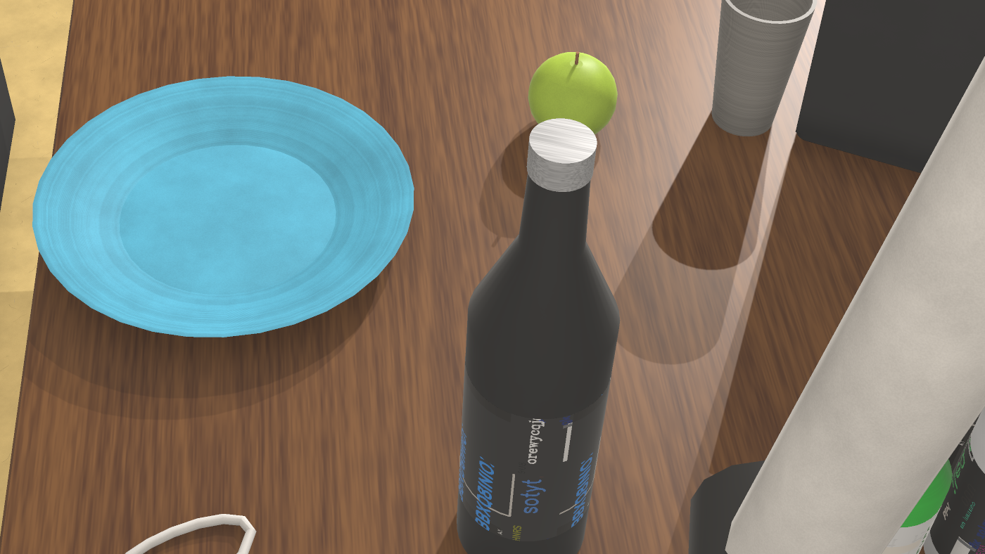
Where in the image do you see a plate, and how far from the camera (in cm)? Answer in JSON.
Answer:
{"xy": [223, 207], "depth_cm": 103.0}

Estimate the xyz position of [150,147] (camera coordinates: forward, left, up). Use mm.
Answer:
(1061, 248, 94)

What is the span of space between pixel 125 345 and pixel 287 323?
10.8 centimetres

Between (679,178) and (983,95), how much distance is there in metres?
0.631

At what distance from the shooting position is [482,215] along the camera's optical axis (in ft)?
3.419

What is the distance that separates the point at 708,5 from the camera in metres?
1.228

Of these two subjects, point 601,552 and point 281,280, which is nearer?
point 601,552

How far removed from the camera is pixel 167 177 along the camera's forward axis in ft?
3.437

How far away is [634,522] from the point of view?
0.870 metres

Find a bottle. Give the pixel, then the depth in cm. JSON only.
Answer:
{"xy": [538, 365], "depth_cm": 70.2}

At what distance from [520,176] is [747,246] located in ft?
0.565

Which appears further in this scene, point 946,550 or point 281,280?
point 281,280

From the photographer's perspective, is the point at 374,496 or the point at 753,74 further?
the point at 753,74

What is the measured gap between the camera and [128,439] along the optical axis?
0.894m

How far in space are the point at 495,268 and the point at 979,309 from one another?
0.279 metres

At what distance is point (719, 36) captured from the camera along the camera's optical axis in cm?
107.3

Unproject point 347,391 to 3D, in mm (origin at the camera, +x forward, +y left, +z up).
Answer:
(927, 92, -73)

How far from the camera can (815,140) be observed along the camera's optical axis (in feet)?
3.637

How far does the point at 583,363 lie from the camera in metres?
0.707
